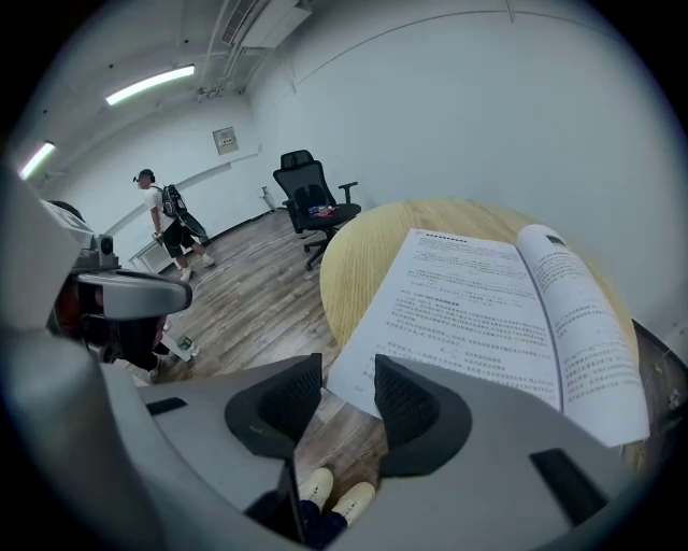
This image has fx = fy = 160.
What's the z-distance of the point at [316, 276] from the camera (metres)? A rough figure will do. About 1.4 metres.
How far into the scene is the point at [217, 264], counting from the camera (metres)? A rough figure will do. About 2.1 metres.
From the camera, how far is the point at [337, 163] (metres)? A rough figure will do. About 1.9 metres.
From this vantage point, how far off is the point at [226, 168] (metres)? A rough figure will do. About 2.7 metres.
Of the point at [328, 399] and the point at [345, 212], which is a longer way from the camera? The point at [345, 212].
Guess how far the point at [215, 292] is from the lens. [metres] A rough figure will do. About 1.5 metres.
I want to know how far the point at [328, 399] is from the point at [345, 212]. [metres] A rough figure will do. About 1.3 metres.
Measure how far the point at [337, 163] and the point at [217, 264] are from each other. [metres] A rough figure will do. About 2.3 metres.
